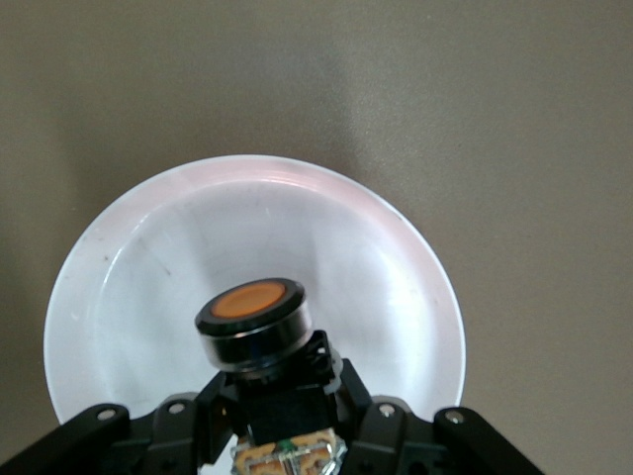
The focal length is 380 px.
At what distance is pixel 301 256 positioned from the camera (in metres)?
0.170

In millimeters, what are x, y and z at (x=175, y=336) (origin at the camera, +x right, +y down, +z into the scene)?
(-67, 46, 178)

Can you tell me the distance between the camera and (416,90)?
6.55 inches

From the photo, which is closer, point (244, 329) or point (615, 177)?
point (244, 329)

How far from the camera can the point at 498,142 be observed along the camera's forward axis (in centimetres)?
17.0

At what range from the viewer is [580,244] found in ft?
0.586

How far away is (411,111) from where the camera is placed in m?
0.168

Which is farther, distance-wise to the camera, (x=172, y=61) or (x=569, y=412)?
(x=569, y=412)

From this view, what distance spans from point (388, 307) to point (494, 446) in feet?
0.288

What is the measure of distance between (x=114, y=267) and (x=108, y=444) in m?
0.092

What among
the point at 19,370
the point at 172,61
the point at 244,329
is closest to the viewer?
the point at 244,329

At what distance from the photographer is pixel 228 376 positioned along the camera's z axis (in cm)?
12.5

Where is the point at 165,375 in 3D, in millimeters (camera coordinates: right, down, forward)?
(-73, 65, 181)

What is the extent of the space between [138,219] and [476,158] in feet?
0.493

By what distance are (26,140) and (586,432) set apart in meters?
0.304

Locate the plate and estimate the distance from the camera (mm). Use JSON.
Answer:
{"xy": [385, 257], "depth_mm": 169}

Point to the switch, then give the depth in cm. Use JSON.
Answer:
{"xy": [252, 318], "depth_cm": 11.7}

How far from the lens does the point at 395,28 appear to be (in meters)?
0.162

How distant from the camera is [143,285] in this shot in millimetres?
173
